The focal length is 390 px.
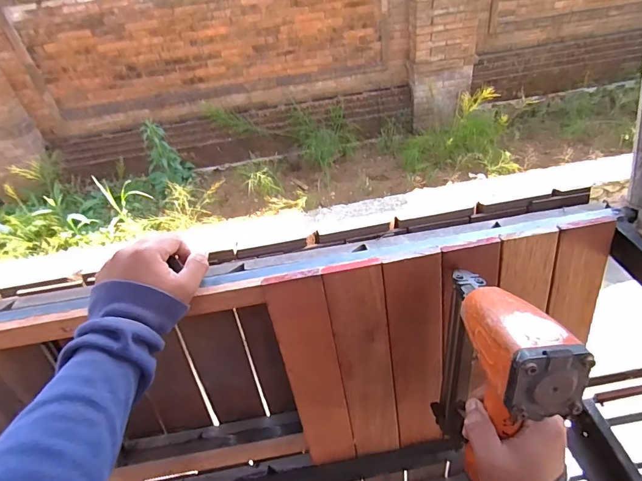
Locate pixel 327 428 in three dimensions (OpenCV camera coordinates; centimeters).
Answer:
(0.9, 26.3, 54.5)

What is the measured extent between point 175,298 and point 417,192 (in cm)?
259.7

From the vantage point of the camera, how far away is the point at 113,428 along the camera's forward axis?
1.062ft

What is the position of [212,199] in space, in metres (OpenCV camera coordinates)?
(-0.782, -0.300, 2.873)

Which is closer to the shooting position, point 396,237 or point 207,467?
point 396,237

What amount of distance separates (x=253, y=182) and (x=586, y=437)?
2453 millimetres

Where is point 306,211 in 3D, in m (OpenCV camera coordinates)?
(-0.095, -0.195, 2.627)

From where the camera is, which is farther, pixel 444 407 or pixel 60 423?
pixel 444 407

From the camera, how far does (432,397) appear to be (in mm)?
517

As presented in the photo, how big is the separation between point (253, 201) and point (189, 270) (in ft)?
7.862

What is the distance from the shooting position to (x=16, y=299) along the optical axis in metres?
0.467

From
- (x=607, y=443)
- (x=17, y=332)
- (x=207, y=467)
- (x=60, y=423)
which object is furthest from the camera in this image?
(x=207, y=467)

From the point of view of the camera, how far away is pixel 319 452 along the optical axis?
1.869 feet

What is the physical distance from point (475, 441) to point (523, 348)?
0.111 meters

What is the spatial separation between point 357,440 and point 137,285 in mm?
384

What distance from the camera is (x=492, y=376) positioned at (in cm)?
29.4

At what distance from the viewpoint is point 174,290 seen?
1.309 feet

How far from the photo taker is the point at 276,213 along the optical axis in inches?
114.82

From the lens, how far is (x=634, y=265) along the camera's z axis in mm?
415

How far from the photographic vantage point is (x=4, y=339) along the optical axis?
0.443 meters

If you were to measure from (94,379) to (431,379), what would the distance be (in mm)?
385

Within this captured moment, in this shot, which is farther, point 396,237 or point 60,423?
point 396,237

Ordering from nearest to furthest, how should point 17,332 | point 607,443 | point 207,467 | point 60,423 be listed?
1. point 60,423
2. point 17,332
3. point 607,443
4. point 207,467
